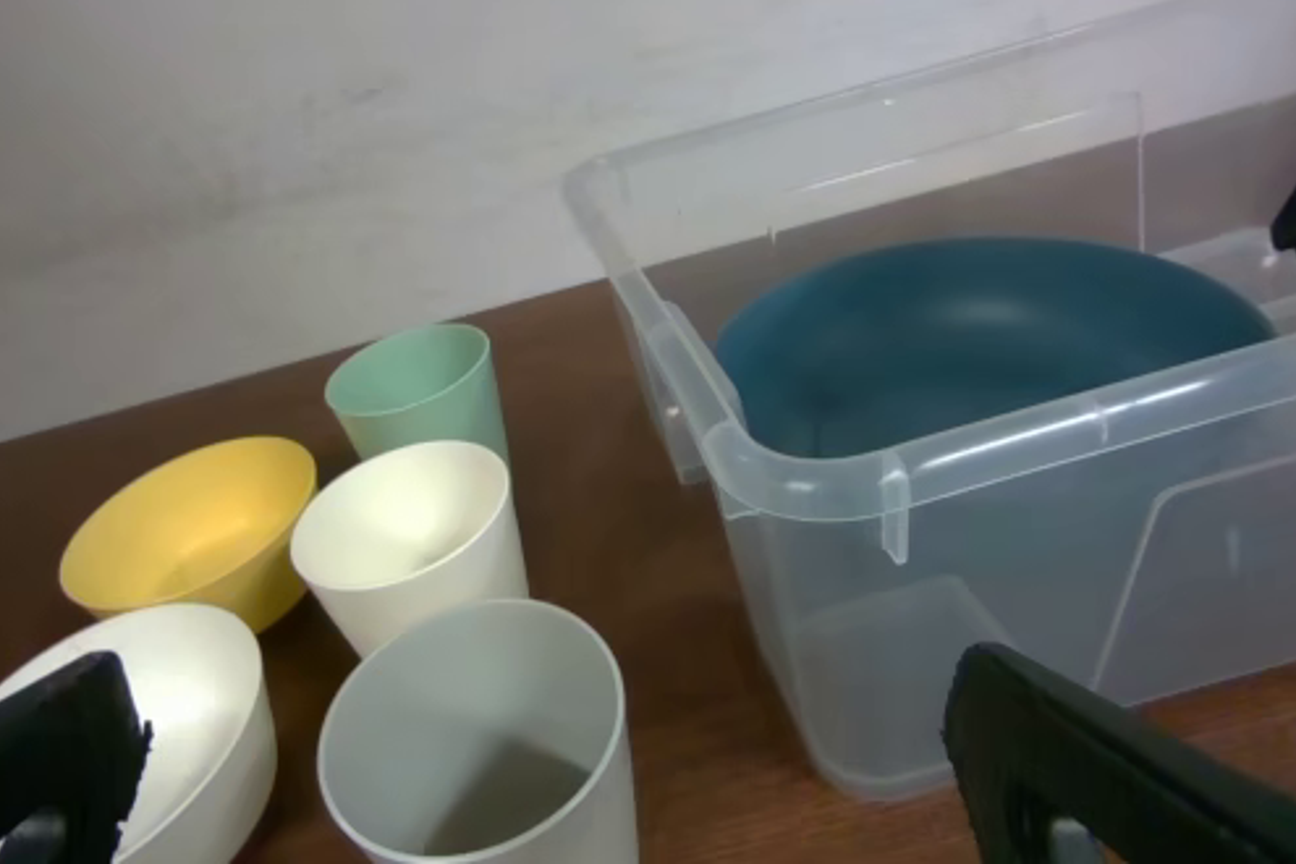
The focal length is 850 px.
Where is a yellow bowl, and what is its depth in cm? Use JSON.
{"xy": [179, 540], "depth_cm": 43.0}
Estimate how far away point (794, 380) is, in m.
0.396
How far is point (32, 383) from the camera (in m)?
0.613
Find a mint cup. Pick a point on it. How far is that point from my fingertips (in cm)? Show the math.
Where the fingertips would meet: at (544, 696), depth ~ 9.5 cm
Mint cup: at (441, 407), depth ~ 34.4 cm
Ahead = object depth - fingertip depth = 34.4 - 9.5 = 24.9 cm
Right of the fingertips ~ -4.4 cm
Down from the fingertips ~ -2.9 cm
Distance = sqrt(ahead**2 + right**2 + down**2) = sqrt(24.9**2 + (-4.4)**2 + (-2.9)**2) = 25.5 cm
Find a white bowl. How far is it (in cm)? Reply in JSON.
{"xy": [187, 645], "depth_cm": 32.7}
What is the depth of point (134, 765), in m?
0.095
